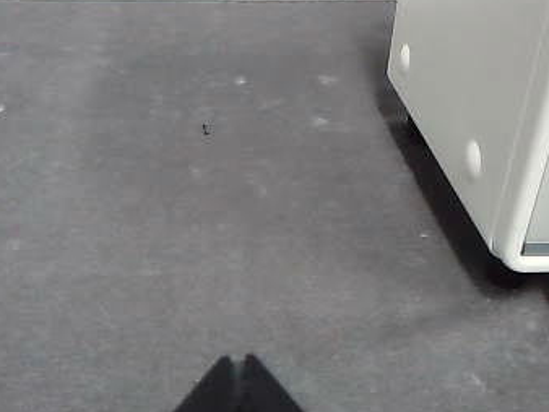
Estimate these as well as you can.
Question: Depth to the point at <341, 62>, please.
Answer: around 58.3cm

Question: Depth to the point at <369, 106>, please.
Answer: around 51.6cm

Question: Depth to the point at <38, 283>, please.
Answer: around 33.4cm

